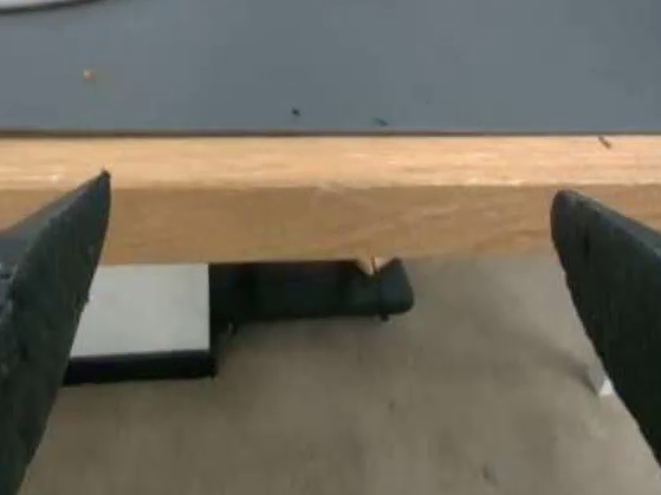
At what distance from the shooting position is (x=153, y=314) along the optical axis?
1.009 meters

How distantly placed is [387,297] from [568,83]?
1.011 metres

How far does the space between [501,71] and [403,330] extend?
101.3 centimetres

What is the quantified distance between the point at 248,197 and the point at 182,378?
37.35 inches

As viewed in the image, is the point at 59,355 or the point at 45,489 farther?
the point at 45,489

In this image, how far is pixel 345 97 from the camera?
196 millimetres

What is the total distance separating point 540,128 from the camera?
0.648ft

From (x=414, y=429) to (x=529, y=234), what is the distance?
900 mm

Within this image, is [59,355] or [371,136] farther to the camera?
[371,136]

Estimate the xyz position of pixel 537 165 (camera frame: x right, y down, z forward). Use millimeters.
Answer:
(64, -19, 182)

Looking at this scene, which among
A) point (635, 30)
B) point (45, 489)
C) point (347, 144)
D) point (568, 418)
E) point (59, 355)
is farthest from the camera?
point (568, 418)

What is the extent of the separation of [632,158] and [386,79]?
8.2 centimetres

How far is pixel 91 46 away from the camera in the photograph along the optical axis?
0.198 m

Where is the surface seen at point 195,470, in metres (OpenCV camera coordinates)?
(-0.218, 0.270, 0.931)

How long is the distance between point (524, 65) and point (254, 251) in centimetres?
12.8

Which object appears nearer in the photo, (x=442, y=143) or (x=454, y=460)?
(x=442, y=143)

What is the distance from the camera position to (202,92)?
0.606 feet

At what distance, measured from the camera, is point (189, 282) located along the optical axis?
996 millimetres

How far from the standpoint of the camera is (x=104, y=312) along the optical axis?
0.986 meters

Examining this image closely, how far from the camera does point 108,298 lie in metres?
0.976

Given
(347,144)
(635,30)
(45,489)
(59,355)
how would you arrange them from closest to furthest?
1. (59,355)
2. (347,144)
3. (635,30)
4. (45,489)

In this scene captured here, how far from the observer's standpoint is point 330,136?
17.8 cm

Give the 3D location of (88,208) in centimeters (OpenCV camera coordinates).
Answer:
(-4.9, -0.6, 11.3)
